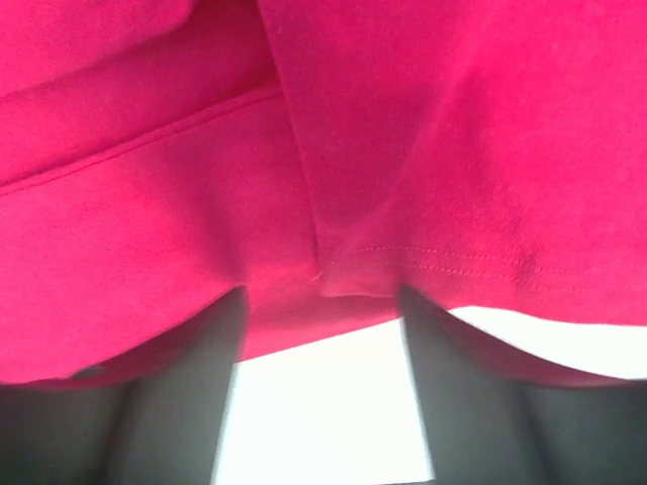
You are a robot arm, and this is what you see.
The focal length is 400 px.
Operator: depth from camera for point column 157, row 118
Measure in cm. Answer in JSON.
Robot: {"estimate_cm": 13.1}
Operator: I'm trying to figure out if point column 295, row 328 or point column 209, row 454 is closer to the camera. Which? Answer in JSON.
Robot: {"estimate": "point column 209, row 454"}
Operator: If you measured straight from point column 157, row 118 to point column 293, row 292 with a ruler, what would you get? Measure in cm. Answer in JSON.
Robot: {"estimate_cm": 8.2}
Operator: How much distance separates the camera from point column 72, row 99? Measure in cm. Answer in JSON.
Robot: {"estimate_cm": 12.7}
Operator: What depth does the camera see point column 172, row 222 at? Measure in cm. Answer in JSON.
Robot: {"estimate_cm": 15.3}
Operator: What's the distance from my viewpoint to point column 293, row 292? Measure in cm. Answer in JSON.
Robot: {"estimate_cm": 16.6}
